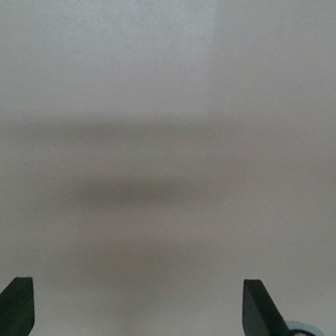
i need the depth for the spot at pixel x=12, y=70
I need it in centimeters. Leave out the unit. 47.5
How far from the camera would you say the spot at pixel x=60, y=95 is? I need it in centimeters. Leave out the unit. 49.2
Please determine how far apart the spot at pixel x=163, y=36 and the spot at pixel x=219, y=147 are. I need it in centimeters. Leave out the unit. 18.2
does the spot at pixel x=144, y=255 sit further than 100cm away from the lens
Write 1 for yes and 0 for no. 0
